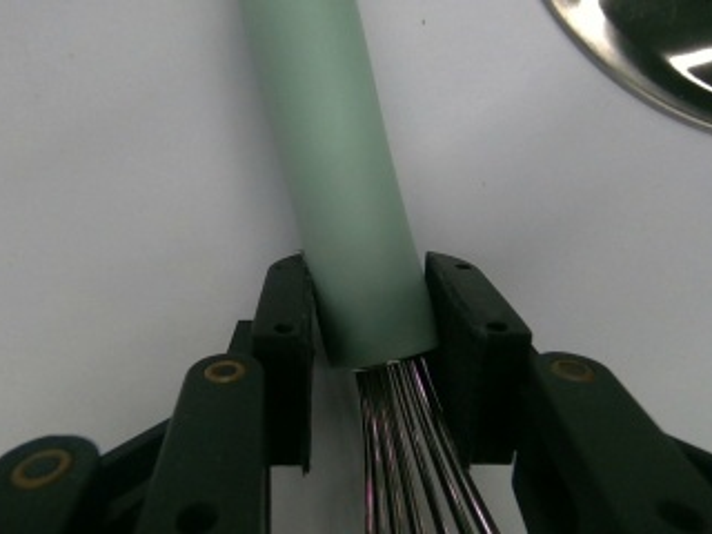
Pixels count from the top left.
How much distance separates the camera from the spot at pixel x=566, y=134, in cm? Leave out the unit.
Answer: 12.9
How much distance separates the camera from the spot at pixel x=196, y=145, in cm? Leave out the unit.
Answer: 11.4
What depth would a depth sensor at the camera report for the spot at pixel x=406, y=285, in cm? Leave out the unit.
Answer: 8.7
